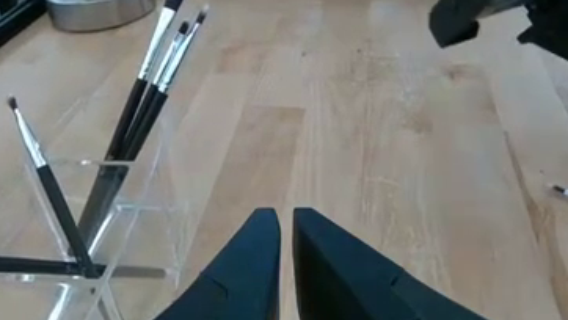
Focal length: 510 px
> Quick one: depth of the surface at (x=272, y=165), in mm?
Roughly 370 millimetres.
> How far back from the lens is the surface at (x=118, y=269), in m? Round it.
Roughly 0.30 metres.
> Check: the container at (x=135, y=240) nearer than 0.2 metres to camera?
no
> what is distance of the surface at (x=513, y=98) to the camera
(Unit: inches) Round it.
I'd say 17 inches.
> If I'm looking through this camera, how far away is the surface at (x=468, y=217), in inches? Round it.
13 inches.
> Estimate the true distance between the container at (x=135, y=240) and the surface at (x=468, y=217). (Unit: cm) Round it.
I get 21 centimetres.
